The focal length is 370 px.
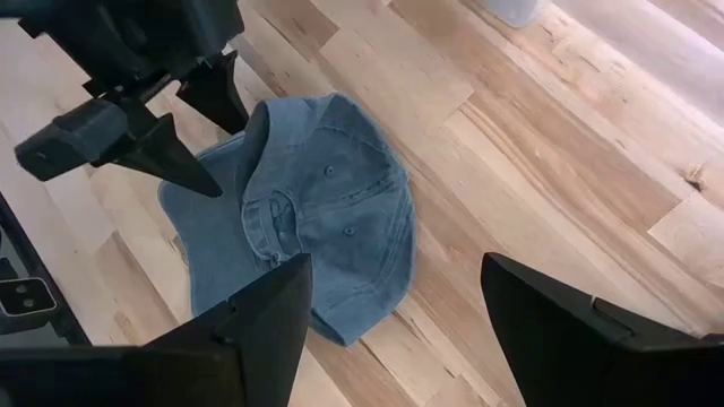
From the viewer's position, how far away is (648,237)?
10.78 inches

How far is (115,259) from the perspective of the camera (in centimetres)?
39.0

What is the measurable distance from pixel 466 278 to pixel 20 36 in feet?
2.02

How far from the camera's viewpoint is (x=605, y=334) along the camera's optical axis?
0.199ft

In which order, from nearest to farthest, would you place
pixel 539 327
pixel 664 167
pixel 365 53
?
pixel 539 327
pixel 664 167
pixel 365 53

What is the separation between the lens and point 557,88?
0.985 ft

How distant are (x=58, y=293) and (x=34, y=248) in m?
0.07

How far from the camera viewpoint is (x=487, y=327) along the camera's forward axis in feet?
0.97

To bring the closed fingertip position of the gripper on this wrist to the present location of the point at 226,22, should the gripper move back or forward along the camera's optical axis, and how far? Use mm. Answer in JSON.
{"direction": "forward", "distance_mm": 107}

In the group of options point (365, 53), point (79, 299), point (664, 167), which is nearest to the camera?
point (664, 167)

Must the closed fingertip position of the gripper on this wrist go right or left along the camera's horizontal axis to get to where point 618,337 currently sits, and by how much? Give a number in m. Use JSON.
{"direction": "right", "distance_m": 0.030}

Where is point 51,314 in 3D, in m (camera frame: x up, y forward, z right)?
(-0.115, 0.380, -0.331)

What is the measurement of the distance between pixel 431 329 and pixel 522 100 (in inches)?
8.11

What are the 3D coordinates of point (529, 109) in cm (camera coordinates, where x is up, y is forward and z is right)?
(8.0, 30.4, 13.5)

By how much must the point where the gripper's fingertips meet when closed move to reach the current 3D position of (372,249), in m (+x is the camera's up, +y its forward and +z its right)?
(-0.018, 0.197, -0.006)

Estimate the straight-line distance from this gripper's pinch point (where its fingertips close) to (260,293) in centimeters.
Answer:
4.6

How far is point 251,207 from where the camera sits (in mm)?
330

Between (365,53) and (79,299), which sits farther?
(79,299)

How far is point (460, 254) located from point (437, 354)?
0.08 meters

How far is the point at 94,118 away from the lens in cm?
20.0

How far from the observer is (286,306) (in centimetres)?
8.1

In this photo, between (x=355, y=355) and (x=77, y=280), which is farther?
(x=77, y=280)

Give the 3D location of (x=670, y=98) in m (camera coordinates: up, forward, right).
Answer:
(0.082, 0.279, 0.233)

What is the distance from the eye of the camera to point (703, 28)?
10.97 inches

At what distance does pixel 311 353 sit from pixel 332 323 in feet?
0.26

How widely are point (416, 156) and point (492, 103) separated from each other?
0.255 feet
